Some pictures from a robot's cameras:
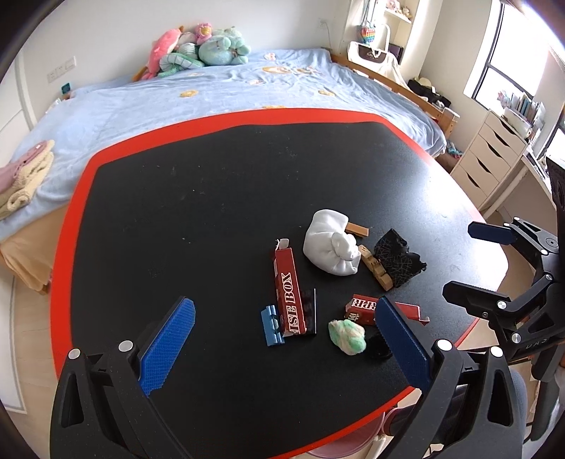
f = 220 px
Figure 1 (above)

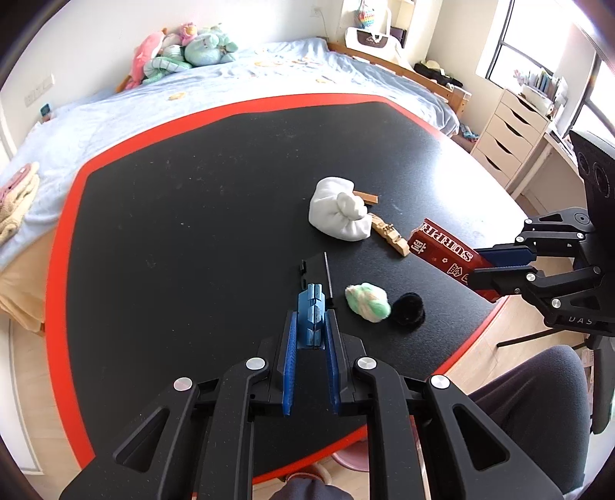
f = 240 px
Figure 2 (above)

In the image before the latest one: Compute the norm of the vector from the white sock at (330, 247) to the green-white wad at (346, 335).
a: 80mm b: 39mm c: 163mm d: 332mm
a
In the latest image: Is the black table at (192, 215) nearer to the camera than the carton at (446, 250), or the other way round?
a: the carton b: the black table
a
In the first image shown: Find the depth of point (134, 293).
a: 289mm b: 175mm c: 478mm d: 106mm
b
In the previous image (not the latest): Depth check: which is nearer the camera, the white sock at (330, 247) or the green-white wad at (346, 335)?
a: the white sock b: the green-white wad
b
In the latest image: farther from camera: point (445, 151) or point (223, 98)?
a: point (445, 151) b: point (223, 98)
b
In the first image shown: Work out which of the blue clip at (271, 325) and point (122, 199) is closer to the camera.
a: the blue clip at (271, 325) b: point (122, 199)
a
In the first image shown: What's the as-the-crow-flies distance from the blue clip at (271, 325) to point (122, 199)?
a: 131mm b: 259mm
b
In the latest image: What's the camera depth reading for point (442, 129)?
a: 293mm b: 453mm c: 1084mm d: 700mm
d
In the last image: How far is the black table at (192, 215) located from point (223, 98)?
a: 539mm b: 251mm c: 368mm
a
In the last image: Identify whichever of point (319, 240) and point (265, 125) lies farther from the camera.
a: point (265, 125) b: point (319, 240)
a
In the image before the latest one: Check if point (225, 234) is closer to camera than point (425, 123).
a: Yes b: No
a
